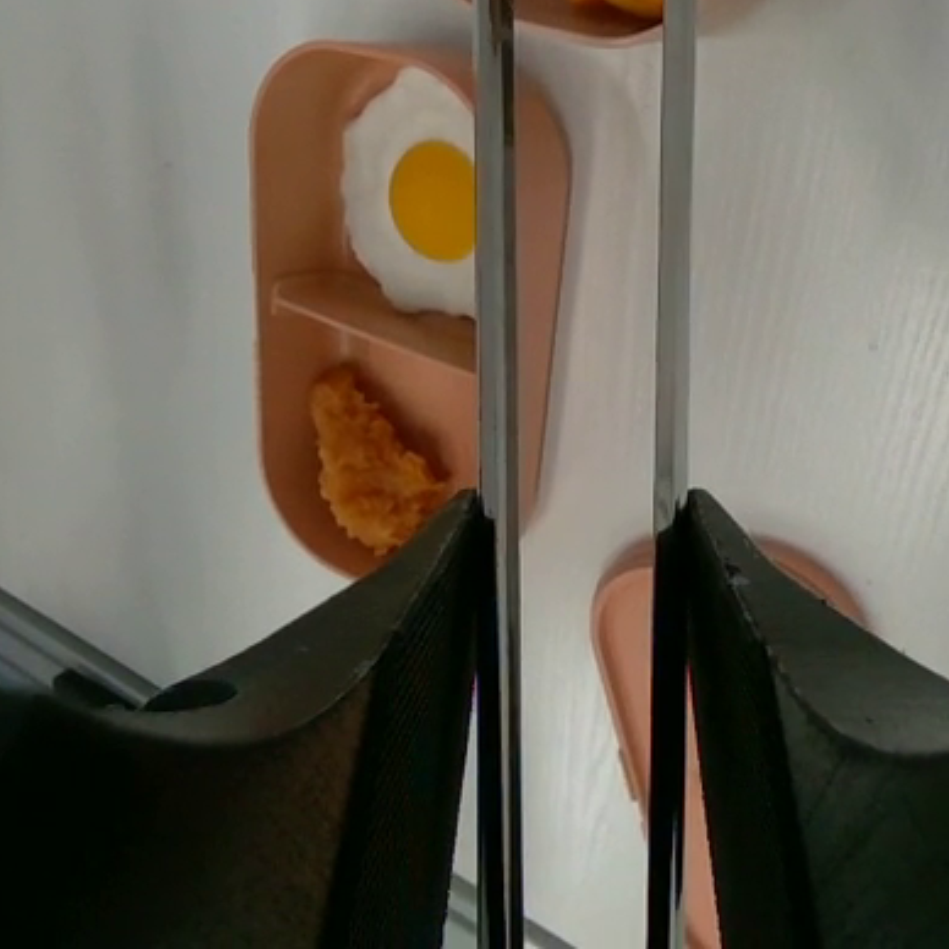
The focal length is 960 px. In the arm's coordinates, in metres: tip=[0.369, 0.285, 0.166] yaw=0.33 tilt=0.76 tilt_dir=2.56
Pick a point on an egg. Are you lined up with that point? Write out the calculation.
Egg: at (412, 140)
Spot straight below the gripper: (847, 314)
Error right in the image ≈ -0.146 m
Error up in the image ≈ 0.044 m
Image right, in the arm's axes = (cos(yaw), sin(yaw)) = (cos(0.33), sin(0.33)) = (0.946, 0.324)
Image up, in the arm's axes = (-sin(yaw), cos(yaw)) = (-0.324, 0.946)
Move = error right × image right + error up × image up = -0.146 × (0.946, 0.324) + 0.044 × (-0.324, 0.946) = (-0.152, -0.006) m
New position = tip + move = (0.369, 0.285) + (-0.152, -0.006) = (0.217, 0.279) m
Distance to move = √((-0.152)² + (-0.006)²) = 0.152 m
Lined up (within 0.02 m)? 0.152 ≥ 0.02, so no
